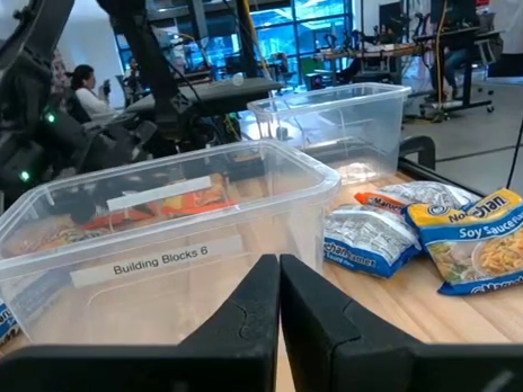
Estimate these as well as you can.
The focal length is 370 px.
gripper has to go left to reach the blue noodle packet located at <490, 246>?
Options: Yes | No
No
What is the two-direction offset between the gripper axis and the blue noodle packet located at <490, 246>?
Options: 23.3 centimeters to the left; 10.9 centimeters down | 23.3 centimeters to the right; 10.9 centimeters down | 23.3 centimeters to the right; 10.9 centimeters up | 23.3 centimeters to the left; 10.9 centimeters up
23.3 centimeters to the right; 10.9 centimeters down
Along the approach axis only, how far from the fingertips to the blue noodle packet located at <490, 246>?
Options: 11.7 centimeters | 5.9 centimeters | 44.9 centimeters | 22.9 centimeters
22.9 centimeters
